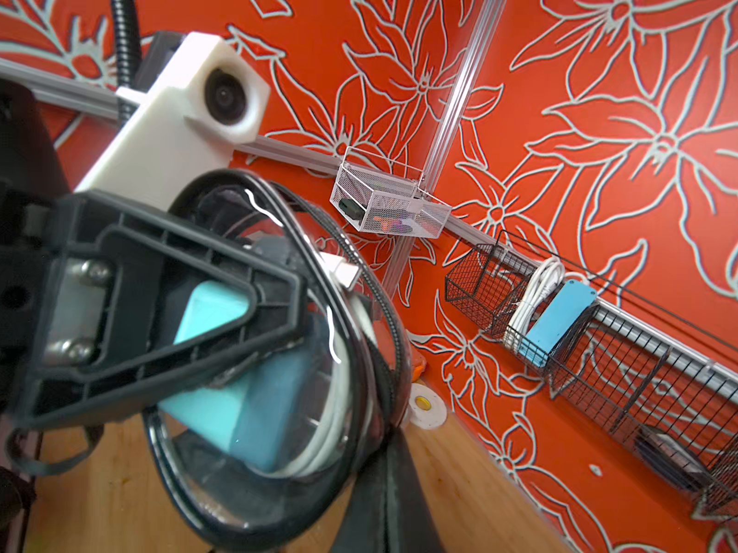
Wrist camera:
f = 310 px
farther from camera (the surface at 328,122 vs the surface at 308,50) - The surface at 328,122
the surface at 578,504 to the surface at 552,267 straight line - 44.3 cm
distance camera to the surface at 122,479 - 45.3 cm
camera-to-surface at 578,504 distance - 59.3 cm
